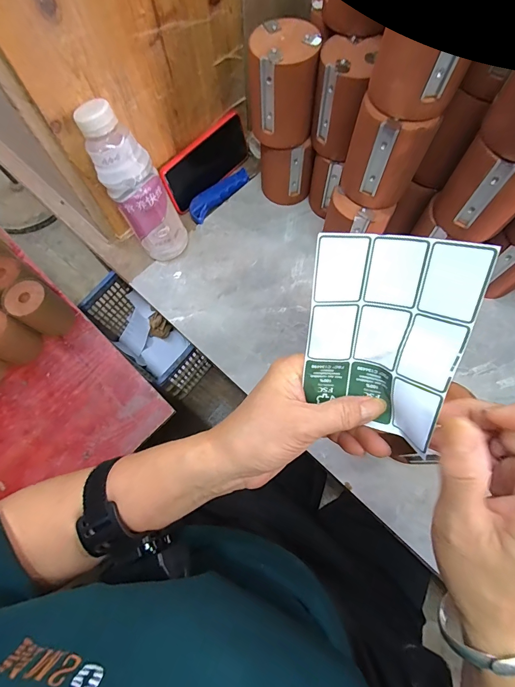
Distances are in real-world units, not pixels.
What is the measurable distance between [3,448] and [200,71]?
741mm

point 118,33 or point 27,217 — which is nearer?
point 118,33

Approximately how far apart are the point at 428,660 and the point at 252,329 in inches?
14.35

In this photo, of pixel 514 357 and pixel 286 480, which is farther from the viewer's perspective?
pixel 286 480

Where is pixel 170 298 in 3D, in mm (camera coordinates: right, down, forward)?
(-125, -65, 492)

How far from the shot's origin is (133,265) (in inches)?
20.51

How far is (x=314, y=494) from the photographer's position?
0.552 metres

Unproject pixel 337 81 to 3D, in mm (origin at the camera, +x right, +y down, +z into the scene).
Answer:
(82, -270, 352)

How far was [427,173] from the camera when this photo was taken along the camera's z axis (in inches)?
15.00

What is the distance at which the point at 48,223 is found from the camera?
4.512ft

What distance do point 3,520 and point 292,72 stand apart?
1.613ft

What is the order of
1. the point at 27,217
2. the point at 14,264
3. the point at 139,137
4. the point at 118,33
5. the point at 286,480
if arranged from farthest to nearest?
the point at 27,217 > the point at 14,264 > the point at 286,480 > the point at 139,137 > the point at 118,33

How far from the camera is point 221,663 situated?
18.9 cm

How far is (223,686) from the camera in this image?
0.178 m

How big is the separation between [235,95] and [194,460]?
516 millimetres

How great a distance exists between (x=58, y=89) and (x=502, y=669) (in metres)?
0.559

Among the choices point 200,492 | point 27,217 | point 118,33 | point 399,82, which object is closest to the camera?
point 200,492

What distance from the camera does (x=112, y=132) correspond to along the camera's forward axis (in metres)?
0.372

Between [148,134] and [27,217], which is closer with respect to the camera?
[148,134]

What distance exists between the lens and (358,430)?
0.262m

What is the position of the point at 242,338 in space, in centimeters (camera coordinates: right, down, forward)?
(-2.1, -0.6, 47.0)

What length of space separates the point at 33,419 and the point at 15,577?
1.771ft

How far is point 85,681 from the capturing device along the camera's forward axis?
151 millimetres
